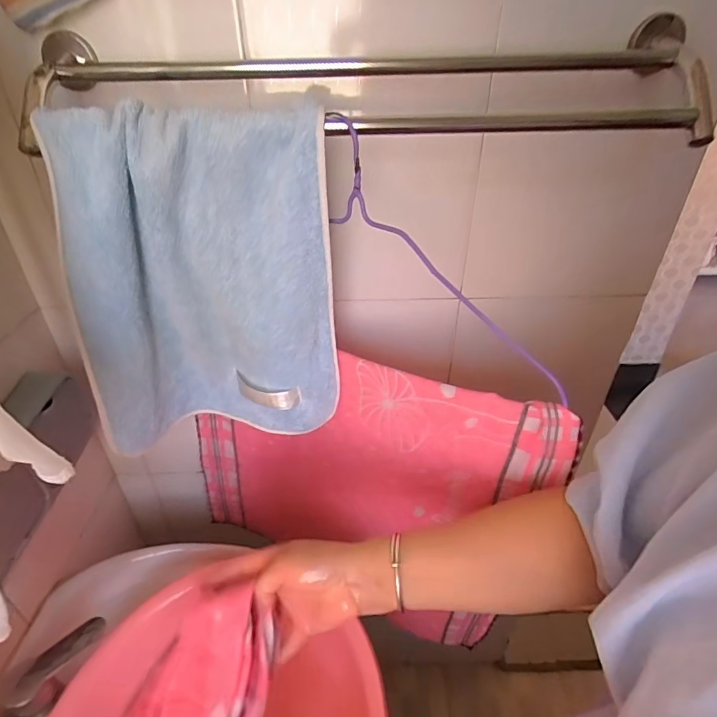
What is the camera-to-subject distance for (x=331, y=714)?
1.727 ft

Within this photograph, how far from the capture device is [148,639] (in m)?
0.522

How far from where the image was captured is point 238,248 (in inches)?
16.67

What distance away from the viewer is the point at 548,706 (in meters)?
1.245

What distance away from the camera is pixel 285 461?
26.70 inches

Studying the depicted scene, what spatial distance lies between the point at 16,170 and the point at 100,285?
234 mm

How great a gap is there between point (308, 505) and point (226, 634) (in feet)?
1.043

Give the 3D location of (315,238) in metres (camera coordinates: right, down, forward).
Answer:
(-0.040, -0.111, 0.405)

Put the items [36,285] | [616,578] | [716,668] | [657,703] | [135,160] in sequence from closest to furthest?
[716,668] → [657,703] → [616,578] → [135,160] → [36,285]

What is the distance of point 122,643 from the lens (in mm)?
525

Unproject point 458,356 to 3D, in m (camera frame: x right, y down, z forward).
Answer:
(0.142, -0.004, 0.639)

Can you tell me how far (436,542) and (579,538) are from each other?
11.2cm

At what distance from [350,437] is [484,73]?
0.421 metres

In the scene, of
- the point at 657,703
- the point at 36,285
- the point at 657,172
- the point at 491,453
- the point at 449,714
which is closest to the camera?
the point at 657,703

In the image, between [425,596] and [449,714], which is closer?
[425,596]

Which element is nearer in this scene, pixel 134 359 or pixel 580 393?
pixel 134 359

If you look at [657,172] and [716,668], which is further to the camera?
[657,172]

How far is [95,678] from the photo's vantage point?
1.636ft

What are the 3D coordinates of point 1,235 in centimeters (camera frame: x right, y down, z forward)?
(-43.1, -14.9, 51.8)

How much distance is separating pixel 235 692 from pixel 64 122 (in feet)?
1.591

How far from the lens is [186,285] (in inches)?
17.33

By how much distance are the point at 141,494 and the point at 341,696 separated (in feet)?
1.594

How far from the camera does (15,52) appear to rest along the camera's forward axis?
1.367 ft
